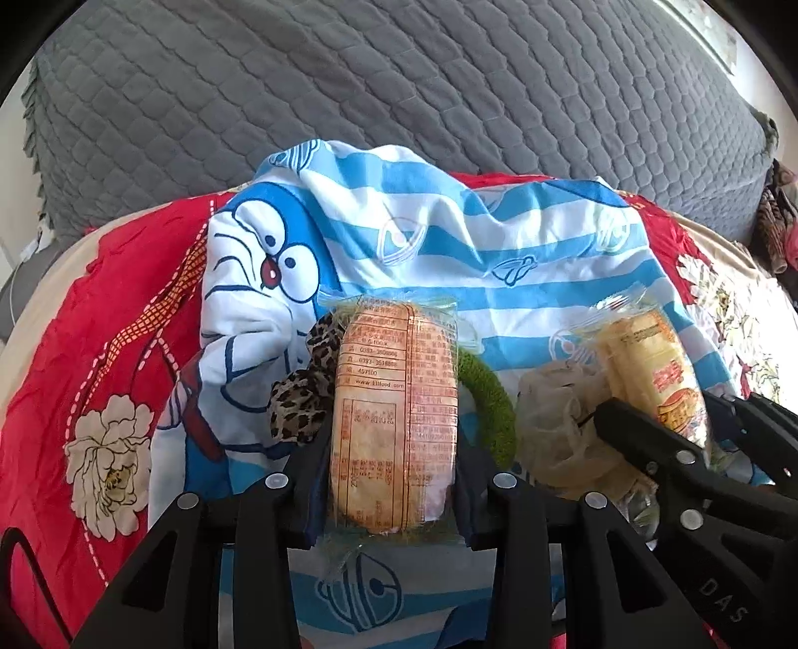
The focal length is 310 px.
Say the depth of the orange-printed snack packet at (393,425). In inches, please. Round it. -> Its depth is about 4 in.
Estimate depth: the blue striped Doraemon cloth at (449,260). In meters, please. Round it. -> 0.19 m, roughly.
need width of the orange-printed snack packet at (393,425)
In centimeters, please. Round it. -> I'd say 4 cm.
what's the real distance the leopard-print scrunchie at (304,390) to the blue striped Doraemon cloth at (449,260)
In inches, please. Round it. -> I'd say 5 in.
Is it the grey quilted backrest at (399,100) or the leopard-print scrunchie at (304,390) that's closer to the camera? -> Closer: the leopard-print scrunchie
